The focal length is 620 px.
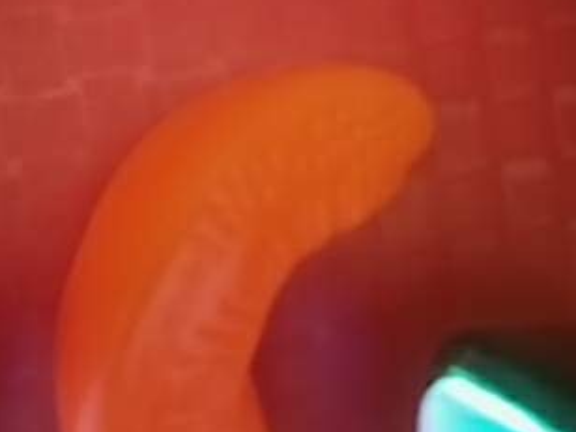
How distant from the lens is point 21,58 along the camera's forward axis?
0.231 feet

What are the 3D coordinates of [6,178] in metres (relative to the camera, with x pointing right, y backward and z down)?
(-0.034, -0.071, -0.005)

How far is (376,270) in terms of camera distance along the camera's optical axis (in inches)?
3.15

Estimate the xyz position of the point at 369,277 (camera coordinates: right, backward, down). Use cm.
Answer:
(1.0, -8.0, 0.8)

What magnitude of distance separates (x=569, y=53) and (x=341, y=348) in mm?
49

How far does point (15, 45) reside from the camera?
7.0 centimetres

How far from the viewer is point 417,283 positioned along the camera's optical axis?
81 millimetres

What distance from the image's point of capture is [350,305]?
3.13 inches

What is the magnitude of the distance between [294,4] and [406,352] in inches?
1.81

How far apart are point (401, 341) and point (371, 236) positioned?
1.4 cm

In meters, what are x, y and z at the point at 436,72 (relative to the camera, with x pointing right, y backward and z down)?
(0.019, -0.080, -0.018)

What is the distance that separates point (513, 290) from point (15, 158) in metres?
0.065

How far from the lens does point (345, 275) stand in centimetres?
7.9

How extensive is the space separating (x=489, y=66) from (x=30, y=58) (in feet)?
0.189

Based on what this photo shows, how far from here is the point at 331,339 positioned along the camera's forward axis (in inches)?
3.12

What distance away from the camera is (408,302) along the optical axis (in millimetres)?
81

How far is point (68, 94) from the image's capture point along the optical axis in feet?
0.236
